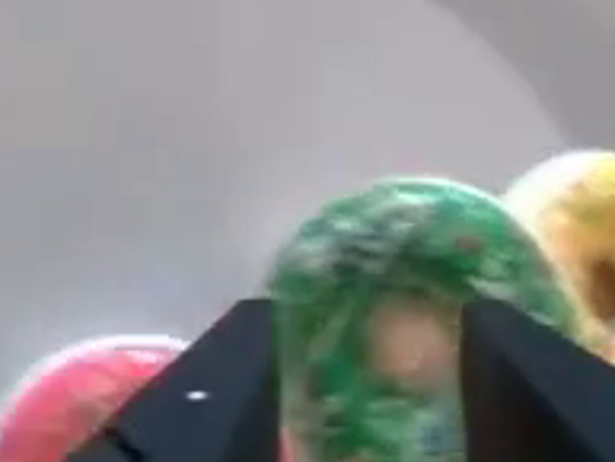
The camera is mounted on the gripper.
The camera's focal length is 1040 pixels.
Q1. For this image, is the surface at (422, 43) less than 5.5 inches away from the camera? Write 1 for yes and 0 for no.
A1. 0

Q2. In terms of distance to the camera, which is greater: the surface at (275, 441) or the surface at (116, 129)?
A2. the surface at (116, 129)

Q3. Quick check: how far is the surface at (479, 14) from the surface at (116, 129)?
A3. 2.8 inches

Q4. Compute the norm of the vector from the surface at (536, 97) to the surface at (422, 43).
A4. 0.9 inches

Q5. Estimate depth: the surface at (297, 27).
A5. 7.3 inches

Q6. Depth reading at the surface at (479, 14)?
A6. 7.6 inches

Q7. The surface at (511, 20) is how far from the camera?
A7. 7.6 inches

